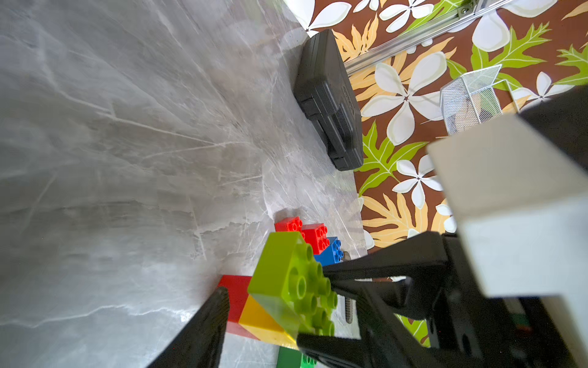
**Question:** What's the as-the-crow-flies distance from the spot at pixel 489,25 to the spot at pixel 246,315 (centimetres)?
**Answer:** Around 82.3 cm, point to point.

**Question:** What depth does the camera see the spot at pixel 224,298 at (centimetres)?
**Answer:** Maybe 9.0 cm.

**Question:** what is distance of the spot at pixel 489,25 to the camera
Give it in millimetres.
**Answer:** Depth: 538 mm.

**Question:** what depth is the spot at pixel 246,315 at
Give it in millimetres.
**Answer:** It's roughly 133 mm from the lens.

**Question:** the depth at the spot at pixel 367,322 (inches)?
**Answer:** Approximately 3.3 in.

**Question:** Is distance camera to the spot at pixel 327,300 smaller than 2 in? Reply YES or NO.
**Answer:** NO.

